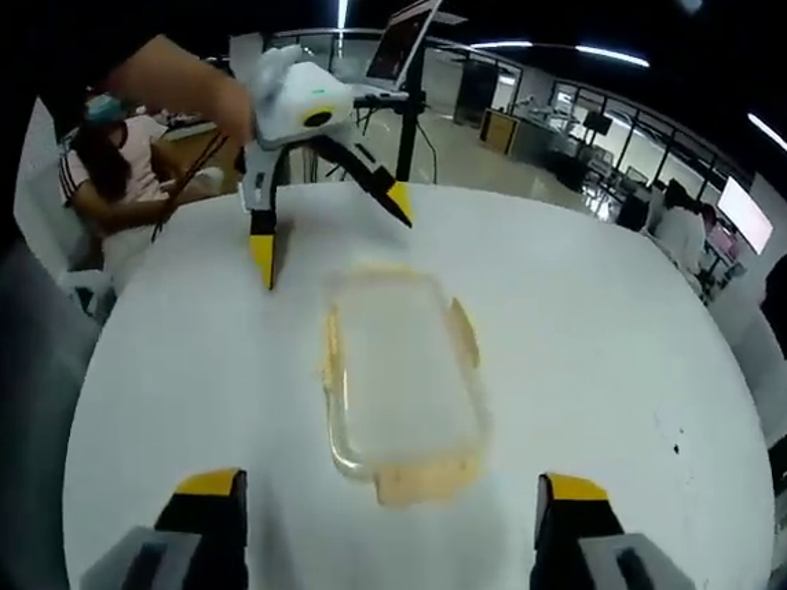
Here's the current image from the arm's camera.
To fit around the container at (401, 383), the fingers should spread 11.5 centimetres.
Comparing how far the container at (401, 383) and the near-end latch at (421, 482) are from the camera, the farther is the container.
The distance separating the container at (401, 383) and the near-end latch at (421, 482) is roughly 7.1 centimetres.
